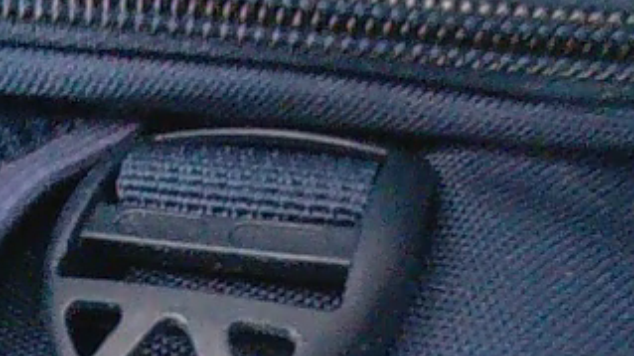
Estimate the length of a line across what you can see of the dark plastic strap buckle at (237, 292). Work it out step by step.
Actual size ≈ 3.4 cm
Edge pixels: (48, 292), (410, 292)
Size in the image = 410 - 48 = 362 px
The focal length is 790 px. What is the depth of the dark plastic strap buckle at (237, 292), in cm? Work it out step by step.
Depth = focal length * actual size / size in the image = 790 * 3.4 / 362 = 7.4 cm
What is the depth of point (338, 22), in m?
0.071
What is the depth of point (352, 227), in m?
0.075
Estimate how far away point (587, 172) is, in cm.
7.8
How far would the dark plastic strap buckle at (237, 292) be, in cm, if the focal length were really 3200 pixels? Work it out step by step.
Depth = focal length * actual size / size in the image = 3200 * 3.4 / 362 = 30.1 cm
